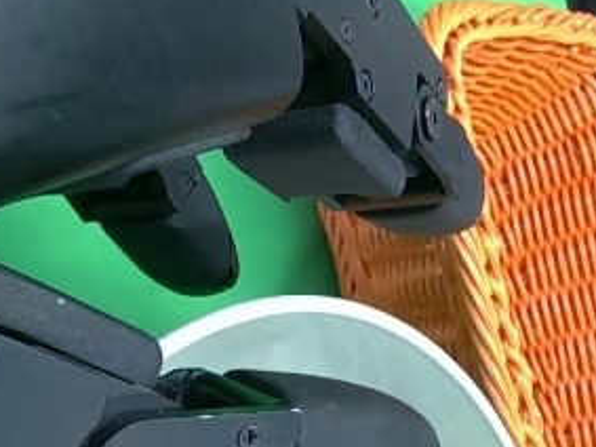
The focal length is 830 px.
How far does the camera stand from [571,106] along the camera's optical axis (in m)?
0.419

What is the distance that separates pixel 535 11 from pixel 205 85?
27.5 centimetres

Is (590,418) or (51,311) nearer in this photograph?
(51,311)

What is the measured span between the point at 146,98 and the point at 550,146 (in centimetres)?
37.6

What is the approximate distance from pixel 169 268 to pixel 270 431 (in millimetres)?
73

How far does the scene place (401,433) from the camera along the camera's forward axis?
0.134m

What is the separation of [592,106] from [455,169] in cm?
28.2

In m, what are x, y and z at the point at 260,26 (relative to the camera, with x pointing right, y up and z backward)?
(-0.004, 0.023, -0.100)

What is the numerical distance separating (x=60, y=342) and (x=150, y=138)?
3.2cm

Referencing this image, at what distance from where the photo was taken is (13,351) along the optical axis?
9.4 centimetres

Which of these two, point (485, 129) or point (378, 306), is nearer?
point (378, 306)

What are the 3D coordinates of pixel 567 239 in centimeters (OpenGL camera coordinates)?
(14.1, -0.9, -43.1)

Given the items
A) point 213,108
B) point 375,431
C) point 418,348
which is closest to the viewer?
point 213,108

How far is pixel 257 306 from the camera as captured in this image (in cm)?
18.8

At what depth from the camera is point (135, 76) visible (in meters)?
0.084

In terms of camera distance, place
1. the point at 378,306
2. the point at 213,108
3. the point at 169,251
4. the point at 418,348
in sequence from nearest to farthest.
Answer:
the point at 213,108, the point at 169,251, the point at 418,348, the point at 378,306

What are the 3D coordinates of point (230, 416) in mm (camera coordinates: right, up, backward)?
(-9, -26, -107)

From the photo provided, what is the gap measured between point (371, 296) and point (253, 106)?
0.799ft

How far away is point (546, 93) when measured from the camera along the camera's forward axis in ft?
1.349

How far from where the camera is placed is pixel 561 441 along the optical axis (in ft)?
1.409

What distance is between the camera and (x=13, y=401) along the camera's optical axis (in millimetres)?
94

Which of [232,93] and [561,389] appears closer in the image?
[232,93]

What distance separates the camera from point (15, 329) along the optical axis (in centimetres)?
10.1
